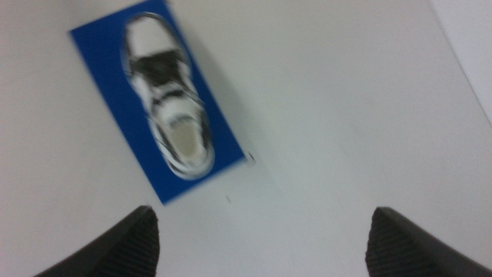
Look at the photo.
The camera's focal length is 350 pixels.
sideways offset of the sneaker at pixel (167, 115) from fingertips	Left by 0.08 metres
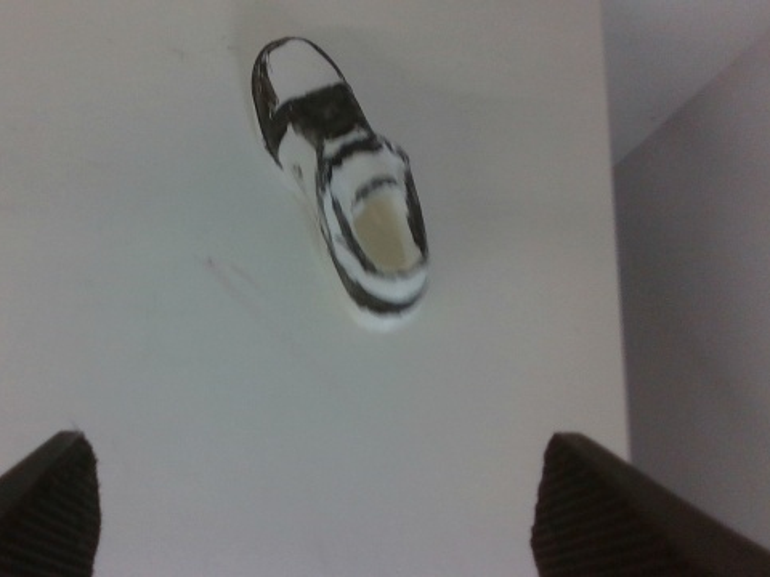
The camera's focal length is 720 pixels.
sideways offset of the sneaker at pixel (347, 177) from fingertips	Right by 0.02 metres
